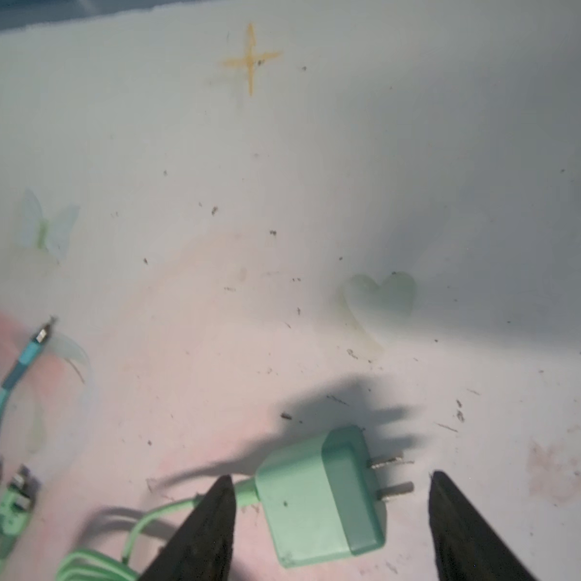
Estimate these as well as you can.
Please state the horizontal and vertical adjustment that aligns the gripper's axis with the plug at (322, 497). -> left: 0.1 centimeters and down: 3.7 centimeters
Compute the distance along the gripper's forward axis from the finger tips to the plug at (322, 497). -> 2.3 centimeters
